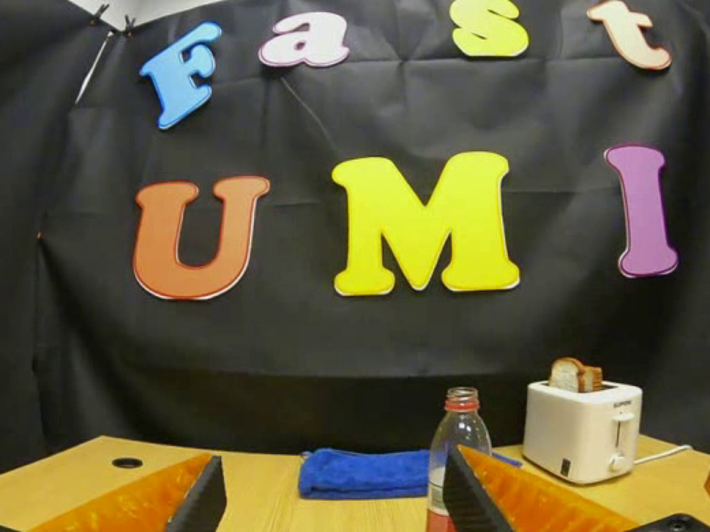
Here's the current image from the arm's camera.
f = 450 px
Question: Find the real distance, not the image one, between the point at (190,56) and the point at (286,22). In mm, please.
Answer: approx 287 millimetres

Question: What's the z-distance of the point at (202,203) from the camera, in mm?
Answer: That's 918 millimetres.

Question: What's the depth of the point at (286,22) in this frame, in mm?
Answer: Somewhere near 1028 millimetres.

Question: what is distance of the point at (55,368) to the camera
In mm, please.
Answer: Somewhere near 825 millimetres.

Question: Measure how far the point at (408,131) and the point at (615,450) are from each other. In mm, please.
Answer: 799 millimetres or so.

